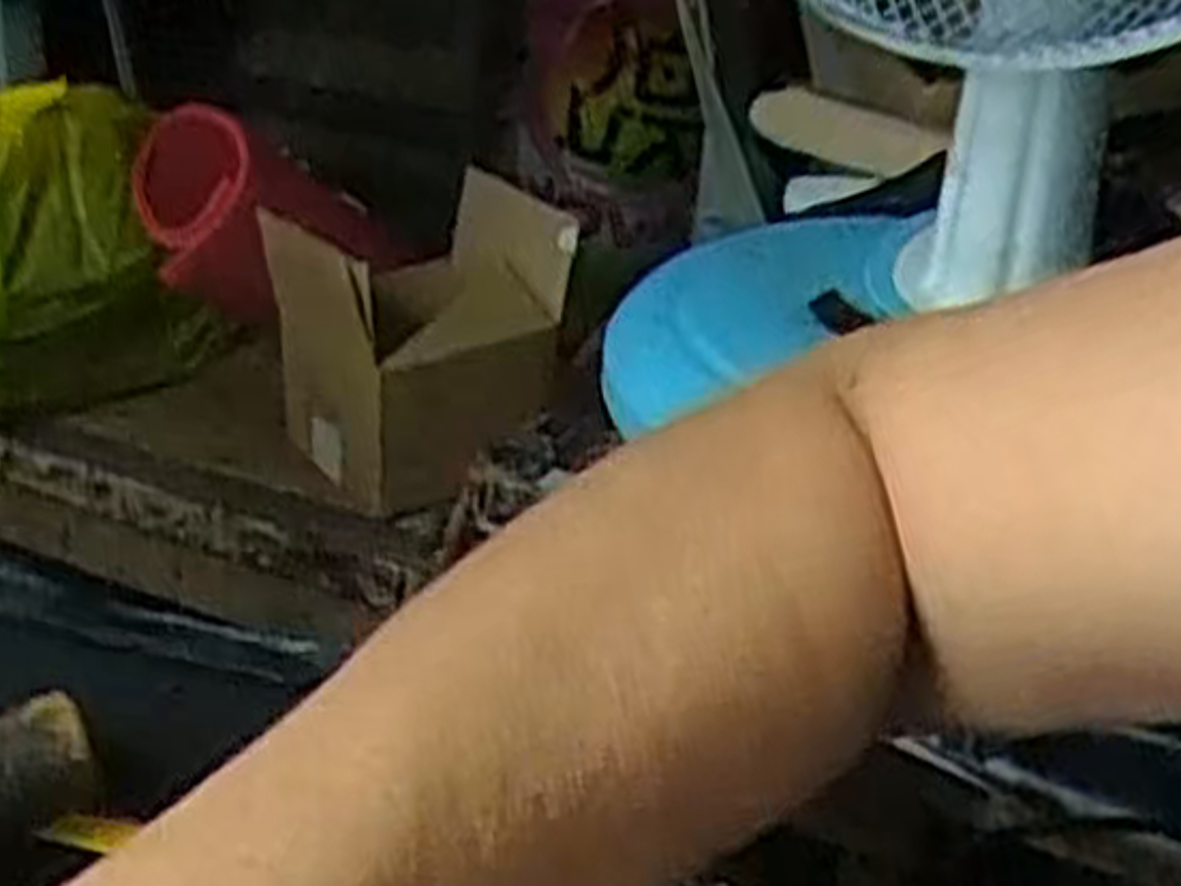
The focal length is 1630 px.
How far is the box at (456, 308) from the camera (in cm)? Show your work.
Edge pixels: (467, 169), (467, 471)
Physical size ~ 19.2 cm
Apparent size = 471 - 169 = 302 px
Distance = focal length * physical size / apparent size = 1630 * 19.2 / 302 = 103.6 cm
